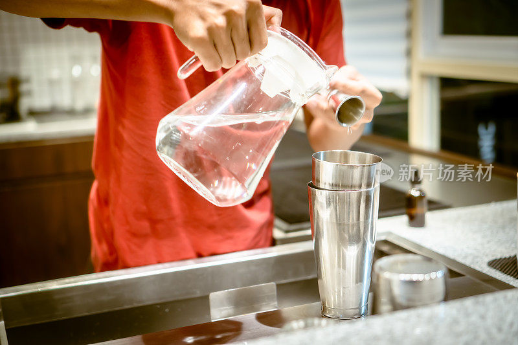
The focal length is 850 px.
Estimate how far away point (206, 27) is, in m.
1.01
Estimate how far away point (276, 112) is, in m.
1.04
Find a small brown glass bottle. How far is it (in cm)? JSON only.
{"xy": [416, 202], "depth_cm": 139.4}
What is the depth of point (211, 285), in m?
1.21
